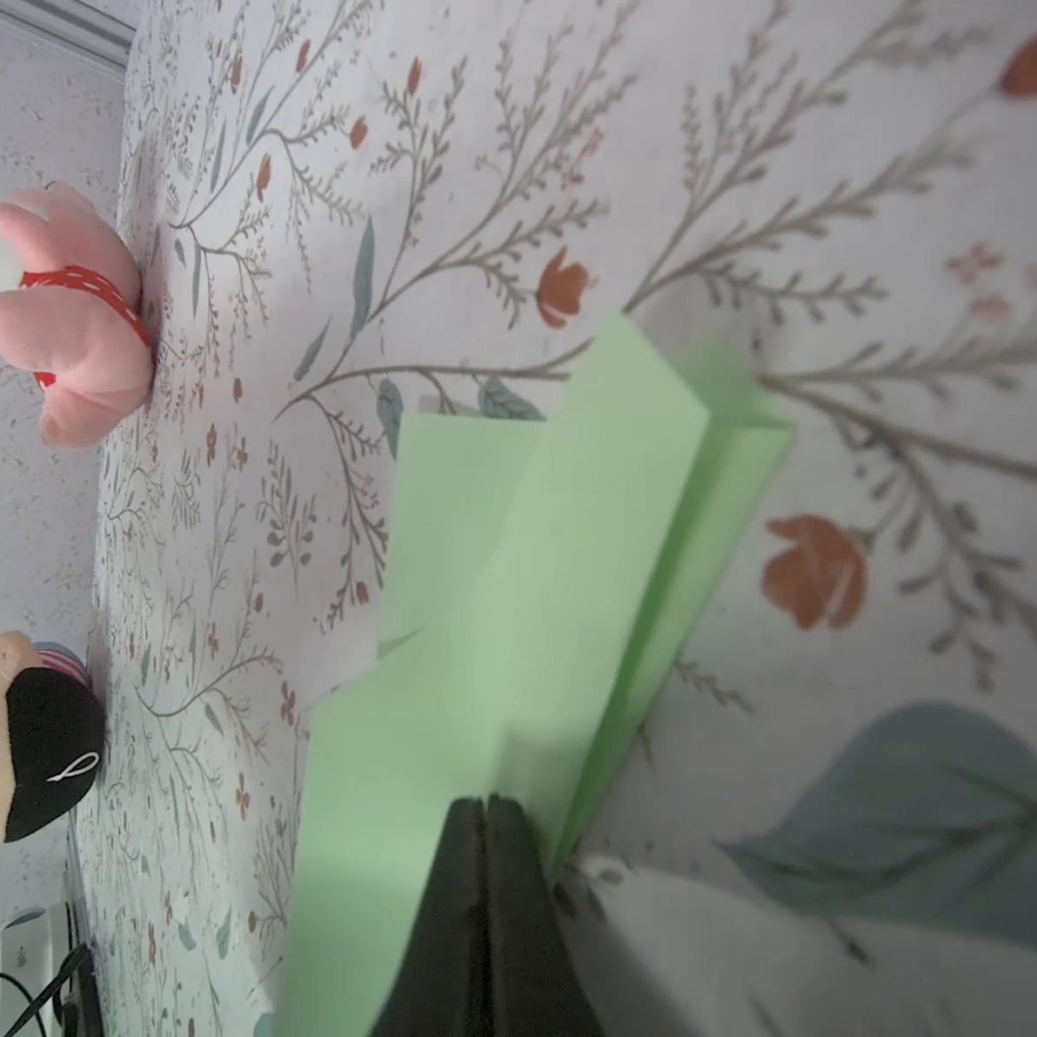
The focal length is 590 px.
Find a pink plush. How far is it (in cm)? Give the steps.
Location: (67, 331)
Opposite edges: (35, 191), (96, 442)
Size in pixels = sqrt((96 - 35)^2 + (442 - 191)^2) = 258 px
True size ≈ 15.2 cm
Distance from the camera = focal length * true size / size in pixels = 590 * 15.2 / 258 = 34.8 cm
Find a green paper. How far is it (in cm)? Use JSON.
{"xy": [572, 524], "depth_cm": 8.6}
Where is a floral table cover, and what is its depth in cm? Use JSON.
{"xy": [983, 741], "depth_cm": 5.2}
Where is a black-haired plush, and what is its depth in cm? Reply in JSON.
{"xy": [20, 738], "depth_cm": 41.3}
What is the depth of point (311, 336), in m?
0.175
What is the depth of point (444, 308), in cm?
12.1
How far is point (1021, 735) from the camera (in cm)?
5.0
